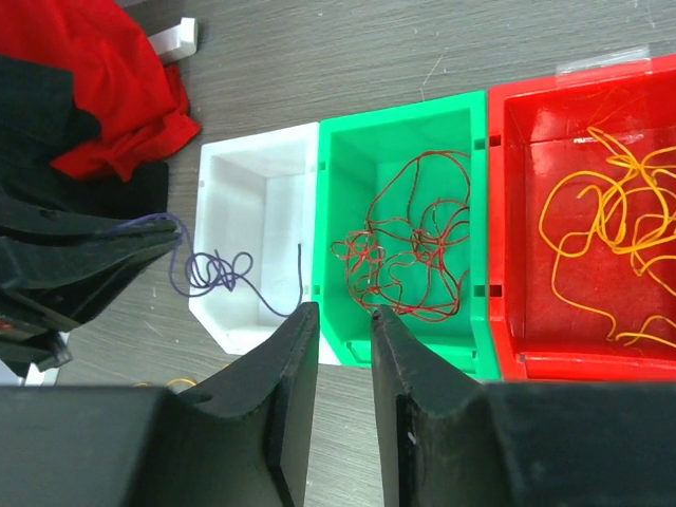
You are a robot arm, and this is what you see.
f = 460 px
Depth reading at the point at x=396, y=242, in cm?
37.3 cm
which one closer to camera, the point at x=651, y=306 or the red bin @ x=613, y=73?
the red bin @ x=613, y=73
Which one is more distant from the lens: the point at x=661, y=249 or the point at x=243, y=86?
the point at x=243, y=86
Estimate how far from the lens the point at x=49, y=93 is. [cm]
36.6 cm
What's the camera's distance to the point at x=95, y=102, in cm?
54.4 cm
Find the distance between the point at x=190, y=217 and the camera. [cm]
50.8 cm
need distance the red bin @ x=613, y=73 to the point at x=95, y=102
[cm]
53.4 cm
